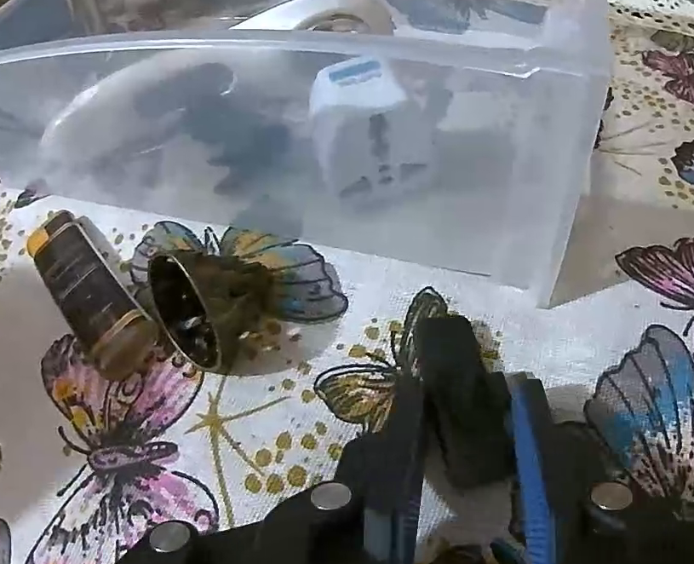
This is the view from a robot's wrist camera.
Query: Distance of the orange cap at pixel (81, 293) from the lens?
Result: 15.5 centimetres.
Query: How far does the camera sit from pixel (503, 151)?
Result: 10.5 centimetres.
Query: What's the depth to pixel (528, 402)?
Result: 10.2 centimetres.
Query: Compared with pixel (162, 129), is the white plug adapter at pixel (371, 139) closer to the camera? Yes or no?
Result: Yes.
